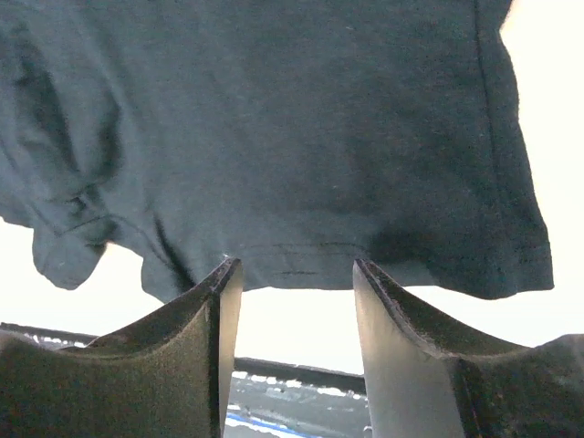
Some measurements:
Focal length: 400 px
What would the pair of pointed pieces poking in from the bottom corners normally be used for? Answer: They are normally used for grasping and holding objects.
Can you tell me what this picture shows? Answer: A dark grey piece of fabric lies on a white surface, with the two fingers of a gripper reaching in from the bottom of the picture.
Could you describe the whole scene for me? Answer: A dark, blackish-grey cloth item is spread over a white surface, mostly flat on the right and more rumpled on the left. Two dark, ridged gripper fingers come in from the bottom corners. Behind them, a dark strip with white specks and a bit of blue runs along the lower part of the view.
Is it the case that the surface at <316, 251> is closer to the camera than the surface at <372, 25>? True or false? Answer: false
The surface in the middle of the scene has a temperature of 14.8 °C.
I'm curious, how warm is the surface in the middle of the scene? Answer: Its temperature is 14.8 °C.
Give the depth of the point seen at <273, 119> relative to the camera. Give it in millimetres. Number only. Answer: 140
